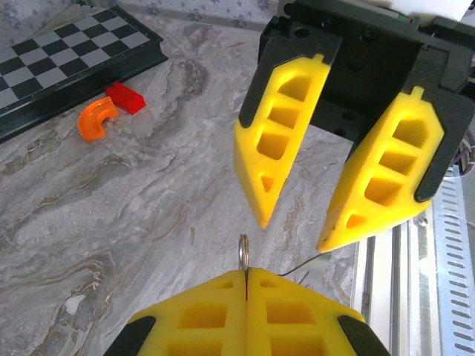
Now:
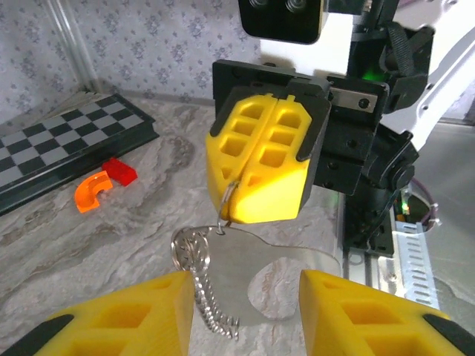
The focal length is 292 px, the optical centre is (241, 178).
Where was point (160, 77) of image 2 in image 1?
out of view
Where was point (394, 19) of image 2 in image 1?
out of view
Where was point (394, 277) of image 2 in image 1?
[425, 221]
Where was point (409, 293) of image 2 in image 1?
[439, 238]
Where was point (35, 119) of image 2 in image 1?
[26, 36]
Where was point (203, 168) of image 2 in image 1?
[218, 97]
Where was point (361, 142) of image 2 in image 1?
moved
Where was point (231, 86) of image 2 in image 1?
moved
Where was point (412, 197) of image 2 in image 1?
hidden
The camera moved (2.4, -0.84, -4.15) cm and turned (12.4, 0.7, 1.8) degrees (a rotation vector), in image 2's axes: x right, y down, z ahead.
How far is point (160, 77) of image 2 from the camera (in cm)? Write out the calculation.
Match in image 1: out of view, so can't triangulate
Estimated depth ≈ 80.4 cm
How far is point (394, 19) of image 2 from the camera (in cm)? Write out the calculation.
Match in image 1: out of view, so can't triangulate
Estimated depth ≈ 26.8 cm
